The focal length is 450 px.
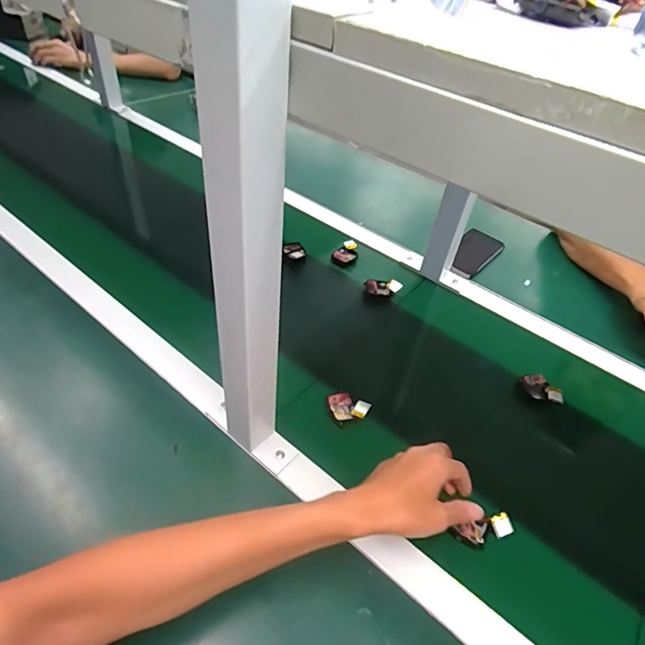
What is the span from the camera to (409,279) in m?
0.772

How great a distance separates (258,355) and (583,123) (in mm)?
303

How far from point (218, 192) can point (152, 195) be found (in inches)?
47.52

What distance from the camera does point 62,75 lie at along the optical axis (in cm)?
125.5

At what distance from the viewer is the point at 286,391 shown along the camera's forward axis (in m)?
0.567

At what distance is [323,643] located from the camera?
0.389 meters

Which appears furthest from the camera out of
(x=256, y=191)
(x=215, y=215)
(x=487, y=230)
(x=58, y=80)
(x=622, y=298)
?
(x=58, y=80)

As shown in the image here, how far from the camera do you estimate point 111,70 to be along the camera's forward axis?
111.7cm

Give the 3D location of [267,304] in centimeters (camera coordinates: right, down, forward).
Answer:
(-4.7, -1.5, 38.1)

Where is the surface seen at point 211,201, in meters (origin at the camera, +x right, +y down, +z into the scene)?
(-0.079, -0.085, 0.317)

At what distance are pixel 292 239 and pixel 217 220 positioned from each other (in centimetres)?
46.5

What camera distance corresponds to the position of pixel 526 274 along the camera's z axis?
806mm

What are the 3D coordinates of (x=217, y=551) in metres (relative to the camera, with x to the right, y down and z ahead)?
(-0.080, 0.175, 0.342)

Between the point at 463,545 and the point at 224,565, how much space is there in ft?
0.810

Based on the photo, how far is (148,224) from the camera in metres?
1.497

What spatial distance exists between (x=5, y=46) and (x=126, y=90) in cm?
62.9

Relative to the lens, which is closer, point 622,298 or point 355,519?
point 355,519

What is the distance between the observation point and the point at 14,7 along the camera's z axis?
1333 mm

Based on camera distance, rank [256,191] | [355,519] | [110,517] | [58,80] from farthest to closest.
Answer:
[58,80]
[110,517]
[355,519]
[256,191]

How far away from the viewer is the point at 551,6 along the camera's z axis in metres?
0.276

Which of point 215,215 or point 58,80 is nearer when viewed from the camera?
point 215,215

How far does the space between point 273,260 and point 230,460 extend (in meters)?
0.263

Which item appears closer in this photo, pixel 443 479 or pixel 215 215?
pixel 215 215
